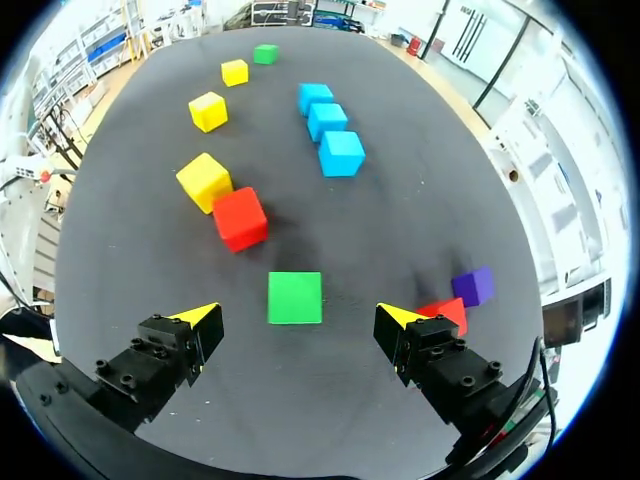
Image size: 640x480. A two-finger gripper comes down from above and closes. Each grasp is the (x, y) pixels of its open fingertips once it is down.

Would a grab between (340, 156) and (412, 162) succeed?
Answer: No

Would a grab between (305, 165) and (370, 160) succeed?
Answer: Yes

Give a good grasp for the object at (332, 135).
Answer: [[293, 155], [377, 157]]

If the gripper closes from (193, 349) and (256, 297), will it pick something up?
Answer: No

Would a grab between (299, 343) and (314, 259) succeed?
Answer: Yes

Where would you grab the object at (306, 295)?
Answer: [[255, 298], [332, 299]]

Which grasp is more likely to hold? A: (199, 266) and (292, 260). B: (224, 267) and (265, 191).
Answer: B

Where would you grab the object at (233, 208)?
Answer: [[210, 239], [277, 212]]

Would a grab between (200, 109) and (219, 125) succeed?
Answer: Yes

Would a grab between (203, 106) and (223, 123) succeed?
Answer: Yes

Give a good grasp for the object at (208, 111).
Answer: [[181, 120], [237, 119]]

